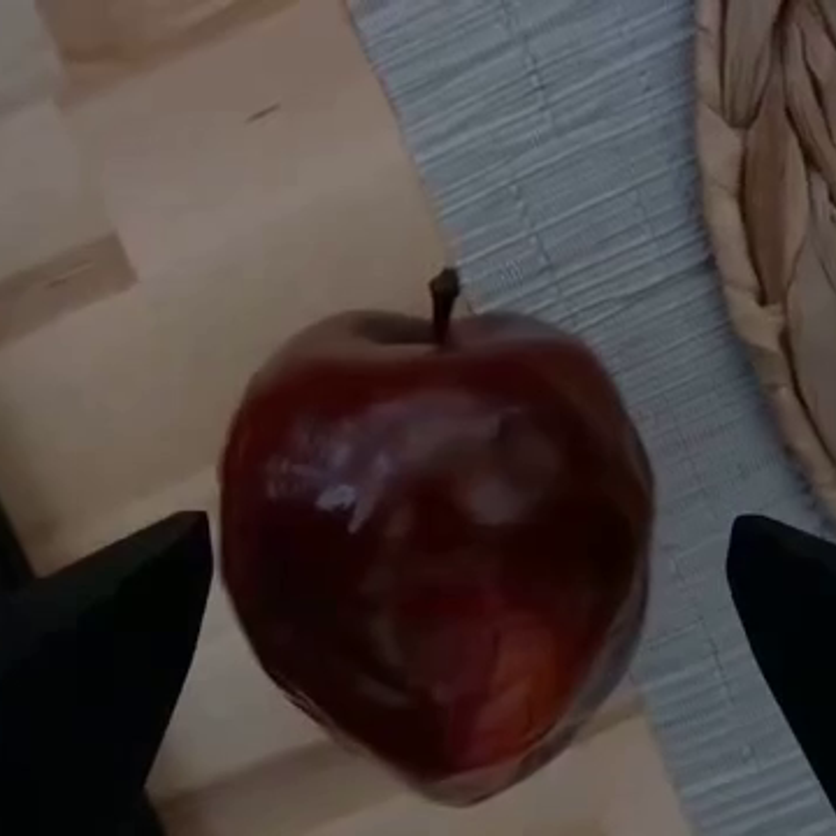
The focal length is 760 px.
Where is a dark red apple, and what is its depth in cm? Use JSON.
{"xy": [440, 484], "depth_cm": 10.3}
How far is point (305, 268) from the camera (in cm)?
17.1
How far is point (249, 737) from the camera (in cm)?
18.5
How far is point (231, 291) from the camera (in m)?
0.17
